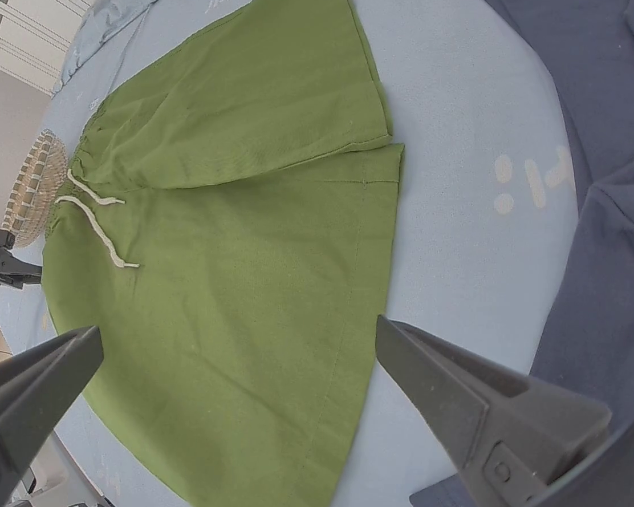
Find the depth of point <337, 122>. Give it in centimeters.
Roughly 18.2 centimeters
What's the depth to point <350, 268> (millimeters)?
Roughly 175 millimeters
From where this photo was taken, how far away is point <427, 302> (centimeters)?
Roughly 16.2 centimeters
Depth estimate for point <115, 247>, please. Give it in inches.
Roughly 11.1 inches
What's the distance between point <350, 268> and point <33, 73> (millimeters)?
Roughly 2581 millimeters
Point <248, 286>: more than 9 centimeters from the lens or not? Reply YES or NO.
YES
